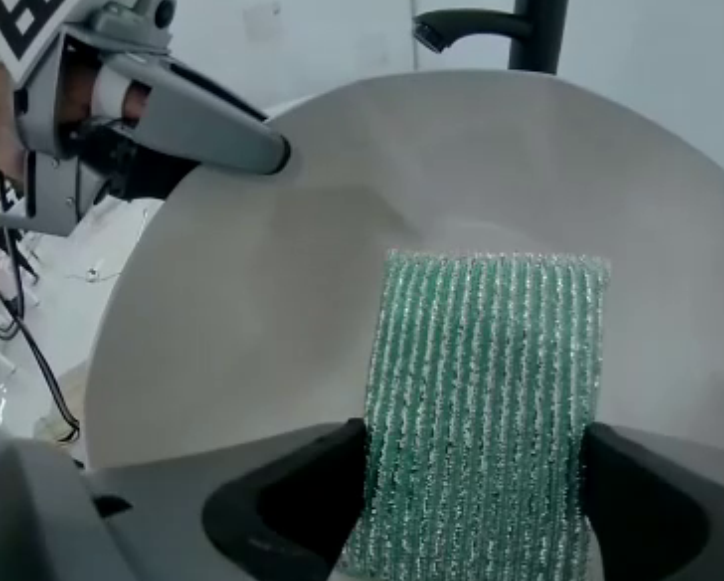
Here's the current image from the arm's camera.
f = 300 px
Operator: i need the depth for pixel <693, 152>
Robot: roughly 7.2 cm
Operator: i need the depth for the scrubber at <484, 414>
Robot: roughly 7.6 cm
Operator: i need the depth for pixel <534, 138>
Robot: roughly 14.2 cm
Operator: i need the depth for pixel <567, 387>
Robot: roughly 6.7 cm
